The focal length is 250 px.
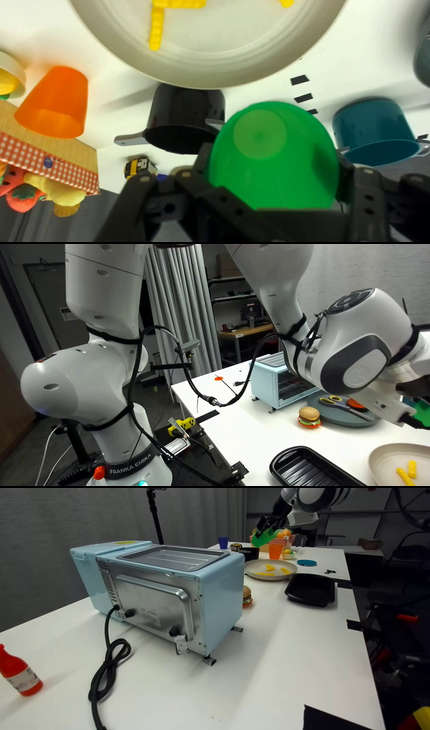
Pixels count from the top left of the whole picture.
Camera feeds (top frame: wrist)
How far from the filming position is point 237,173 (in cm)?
15.4

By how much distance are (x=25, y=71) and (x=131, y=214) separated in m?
0.368

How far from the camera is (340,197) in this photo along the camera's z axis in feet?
0.431

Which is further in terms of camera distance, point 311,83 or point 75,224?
point 75,224

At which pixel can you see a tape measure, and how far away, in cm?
(140,167), 57.7 cm

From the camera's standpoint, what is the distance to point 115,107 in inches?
16.89

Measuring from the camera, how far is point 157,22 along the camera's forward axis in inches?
10.42

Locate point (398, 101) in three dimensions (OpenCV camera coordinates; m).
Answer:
(0.305, -0.035, 0.412)

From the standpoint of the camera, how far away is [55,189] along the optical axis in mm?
475

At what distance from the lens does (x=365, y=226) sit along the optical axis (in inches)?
2.98

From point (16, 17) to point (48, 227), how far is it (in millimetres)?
1406

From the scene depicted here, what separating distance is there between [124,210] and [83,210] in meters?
1.459

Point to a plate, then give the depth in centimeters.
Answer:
[215,71], 31.9 centimeters

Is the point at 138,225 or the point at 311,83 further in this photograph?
the point at 311,83

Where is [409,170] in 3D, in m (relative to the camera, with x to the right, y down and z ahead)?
(0.615, 0.155, 0.784)

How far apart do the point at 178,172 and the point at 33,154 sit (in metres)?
0.410

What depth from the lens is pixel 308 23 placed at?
25.4 centimetres

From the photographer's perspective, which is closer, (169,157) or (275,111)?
(275,111)

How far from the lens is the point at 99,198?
1.322 m
